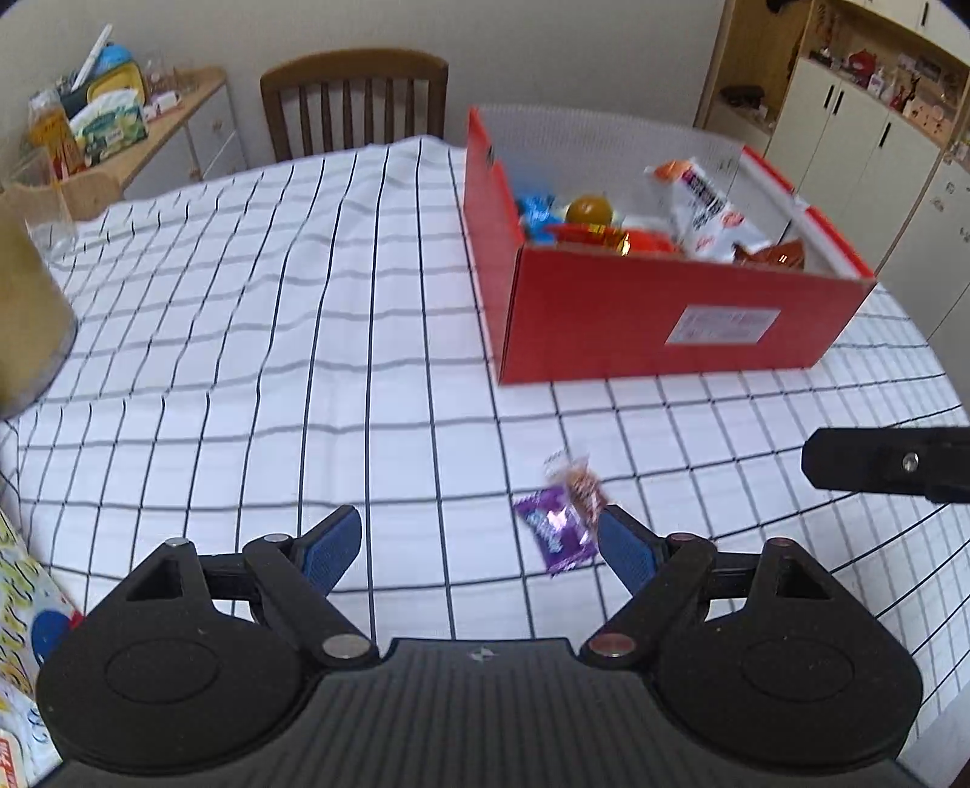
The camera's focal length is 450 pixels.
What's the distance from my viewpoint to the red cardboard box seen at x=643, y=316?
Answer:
23.5 centimetres
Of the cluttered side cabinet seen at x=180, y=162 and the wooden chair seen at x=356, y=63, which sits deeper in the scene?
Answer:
the wooden chair
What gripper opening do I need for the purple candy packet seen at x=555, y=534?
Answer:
2.5 centimetres
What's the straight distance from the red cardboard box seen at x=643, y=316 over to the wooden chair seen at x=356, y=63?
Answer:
96.7 centimetres
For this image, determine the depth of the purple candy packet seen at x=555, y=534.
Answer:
22.3 centimetres
